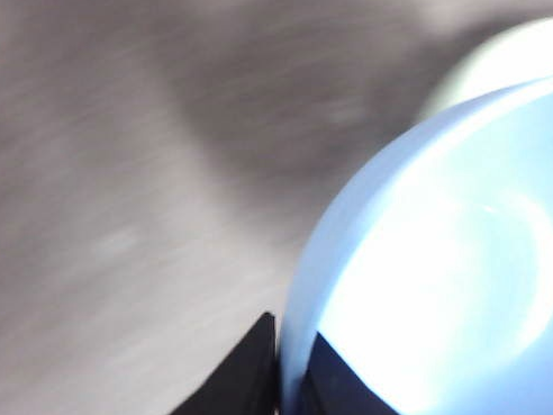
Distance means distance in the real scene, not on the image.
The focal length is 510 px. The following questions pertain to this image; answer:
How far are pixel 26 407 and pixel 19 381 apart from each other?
12 millimetres

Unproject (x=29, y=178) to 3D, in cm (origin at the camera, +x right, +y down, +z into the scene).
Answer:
(-11.0, -1.3, 23.1)

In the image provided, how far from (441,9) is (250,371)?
0.787 feet

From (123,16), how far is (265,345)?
190 millimetres

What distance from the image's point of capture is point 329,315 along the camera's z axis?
0.488ft

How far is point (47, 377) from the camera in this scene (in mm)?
235

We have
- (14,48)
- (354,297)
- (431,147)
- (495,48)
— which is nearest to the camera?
(431,147)

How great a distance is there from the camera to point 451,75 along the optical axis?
257 mm

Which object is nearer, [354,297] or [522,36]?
[354,297]

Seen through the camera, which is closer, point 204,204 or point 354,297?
point 354,297

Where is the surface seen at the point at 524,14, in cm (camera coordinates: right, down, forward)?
(13.6, -10.6, 27.8)

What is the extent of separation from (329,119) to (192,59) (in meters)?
0.07

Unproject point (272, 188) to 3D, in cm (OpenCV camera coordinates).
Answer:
(-0.2, -1.0, 25.3)

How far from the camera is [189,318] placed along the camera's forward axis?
9.71 inches

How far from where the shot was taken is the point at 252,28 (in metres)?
0.25

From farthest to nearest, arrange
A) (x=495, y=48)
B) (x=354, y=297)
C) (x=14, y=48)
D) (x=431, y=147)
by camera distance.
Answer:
(x=495, y=48), (x=14, y=48), (x=354, y=297), (x=431, y=147)

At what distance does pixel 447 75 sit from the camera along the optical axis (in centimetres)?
26.6

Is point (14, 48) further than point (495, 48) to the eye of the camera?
No

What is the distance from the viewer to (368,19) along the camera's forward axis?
0.855ft

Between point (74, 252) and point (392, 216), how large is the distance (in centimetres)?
15.2

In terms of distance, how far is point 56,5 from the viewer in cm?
23.0

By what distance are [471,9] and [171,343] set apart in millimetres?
232

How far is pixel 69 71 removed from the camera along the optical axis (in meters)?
0.23
